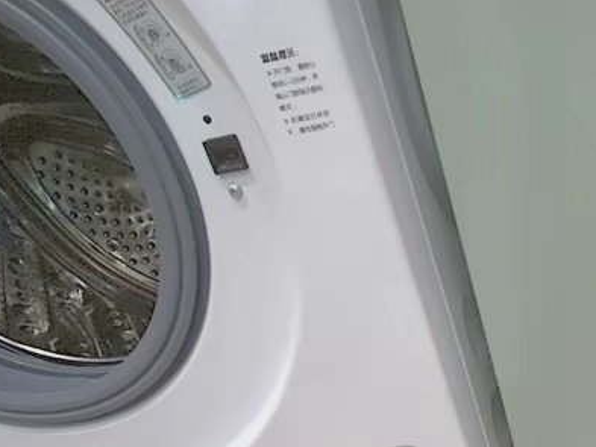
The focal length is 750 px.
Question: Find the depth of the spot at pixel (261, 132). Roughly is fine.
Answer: Roughly 52cm.

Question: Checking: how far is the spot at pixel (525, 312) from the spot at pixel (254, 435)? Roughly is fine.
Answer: Roughly 24cm.

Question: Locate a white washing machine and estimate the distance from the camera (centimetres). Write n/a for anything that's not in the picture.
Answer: (310, 381), 57cm

